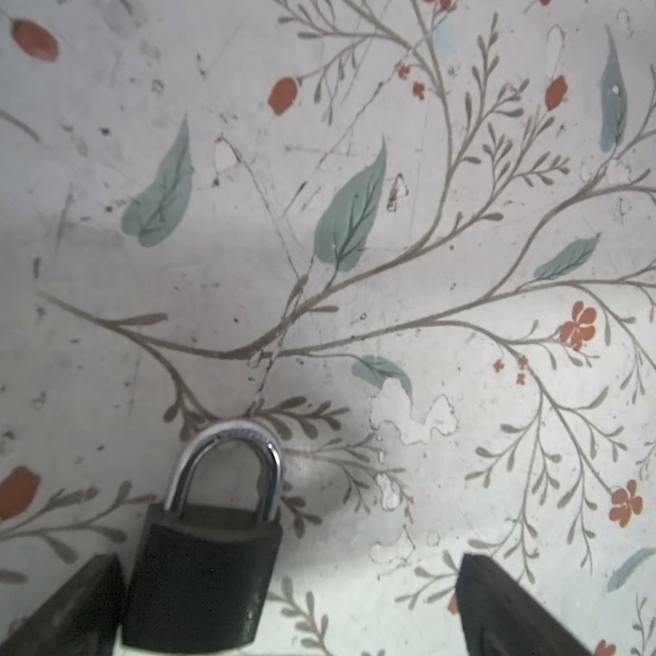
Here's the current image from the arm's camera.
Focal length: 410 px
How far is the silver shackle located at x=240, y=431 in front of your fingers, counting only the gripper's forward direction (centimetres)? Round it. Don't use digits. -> two centimetres
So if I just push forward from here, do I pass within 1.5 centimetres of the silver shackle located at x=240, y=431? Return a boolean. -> false
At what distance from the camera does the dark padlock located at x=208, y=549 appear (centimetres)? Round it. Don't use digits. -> nine centimetres
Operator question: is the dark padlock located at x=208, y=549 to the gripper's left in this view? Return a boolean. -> true
